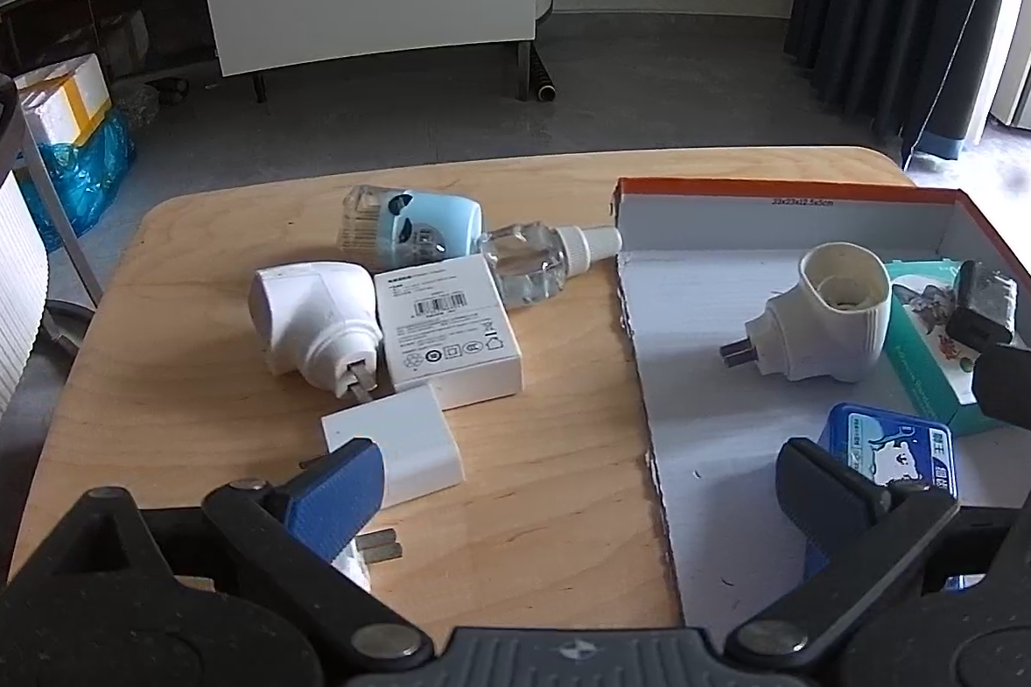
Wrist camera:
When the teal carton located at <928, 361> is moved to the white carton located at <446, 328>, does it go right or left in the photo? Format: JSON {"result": "left"}
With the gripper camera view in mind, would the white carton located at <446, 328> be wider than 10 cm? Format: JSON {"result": false}
